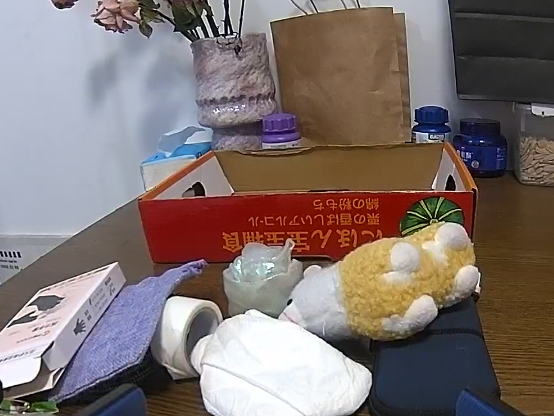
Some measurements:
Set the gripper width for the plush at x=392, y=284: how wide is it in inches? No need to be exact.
Something like 2 in.
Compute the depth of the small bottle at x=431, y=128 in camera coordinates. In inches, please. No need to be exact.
Looks like 27 in.
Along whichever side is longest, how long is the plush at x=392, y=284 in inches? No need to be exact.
Around 5 in, longest side.
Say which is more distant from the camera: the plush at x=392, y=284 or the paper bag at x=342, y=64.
The paper bag.
